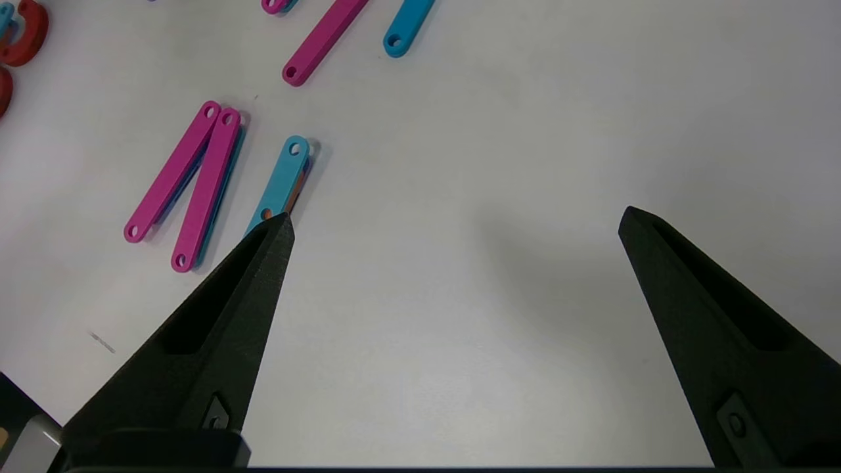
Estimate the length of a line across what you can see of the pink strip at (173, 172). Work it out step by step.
True size: about 13.0 cm
Opposite edges: (129, 242), (218, 103)
Size in the image = sqrt((218 - 129)^2 + (242 - 103)^2) = 165 px
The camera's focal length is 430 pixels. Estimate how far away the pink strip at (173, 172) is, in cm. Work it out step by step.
Distance from the camera = focal length * true size / size in the image = 430 * 13.0 / 165 = 33.9 cm
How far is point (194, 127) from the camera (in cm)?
33.2
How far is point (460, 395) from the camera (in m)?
0.248
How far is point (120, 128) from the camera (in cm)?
37.6
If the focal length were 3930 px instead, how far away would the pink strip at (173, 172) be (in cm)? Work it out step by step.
Distance from the camera = focal length * true size / size in the image = 3930 * 13.0 / 165 = 309.6 cm
